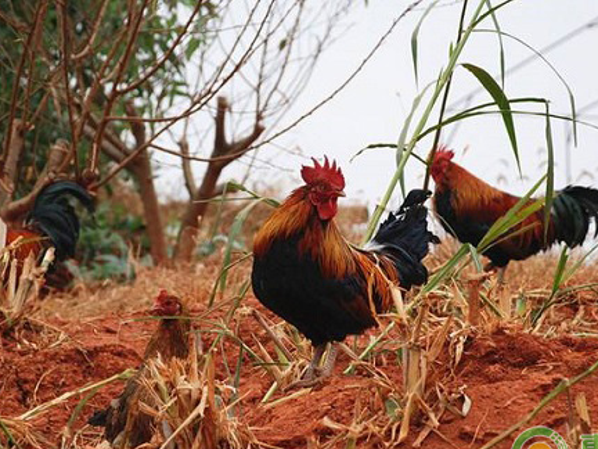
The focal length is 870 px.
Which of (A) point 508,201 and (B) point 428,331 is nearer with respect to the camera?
(B) point 428,331

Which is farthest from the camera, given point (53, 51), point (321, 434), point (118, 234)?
point (118, 234)

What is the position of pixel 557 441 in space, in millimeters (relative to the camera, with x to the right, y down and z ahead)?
(611, 513, 2098)

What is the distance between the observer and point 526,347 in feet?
9.56

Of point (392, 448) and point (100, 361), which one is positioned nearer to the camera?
point (392, 448)

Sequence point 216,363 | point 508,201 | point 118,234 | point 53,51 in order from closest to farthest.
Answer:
point 216,363
point 508,201
point 53,51
point 118,234

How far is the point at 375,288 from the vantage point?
3327mm

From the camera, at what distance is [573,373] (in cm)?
270

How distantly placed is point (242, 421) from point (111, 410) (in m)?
0.64

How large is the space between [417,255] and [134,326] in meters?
1.58

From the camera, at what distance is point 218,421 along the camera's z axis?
2.45m

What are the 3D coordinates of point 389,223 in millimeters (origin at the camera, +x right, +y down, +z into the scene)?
(401, -3, 3885)

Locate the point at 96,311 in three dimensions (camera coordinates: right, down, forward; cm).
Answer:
(-134, 57, 574)

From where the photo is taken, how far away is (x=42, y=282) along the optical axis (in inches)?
163

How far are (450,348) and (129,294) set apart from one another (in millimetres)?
3737

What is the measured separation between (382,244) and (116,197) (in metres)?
8.01

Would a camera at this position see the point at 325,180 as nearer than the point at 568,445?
No

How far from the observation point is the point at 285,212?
3183 millimetres

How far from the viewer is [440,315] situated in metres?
3.84

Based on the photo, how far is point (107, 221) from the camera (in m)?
10.4

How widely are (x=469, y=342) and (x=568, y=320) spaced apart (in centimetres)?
118

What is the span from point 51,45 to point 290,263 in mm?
5062

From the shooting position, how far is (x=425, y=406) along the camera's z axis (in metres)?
2.35
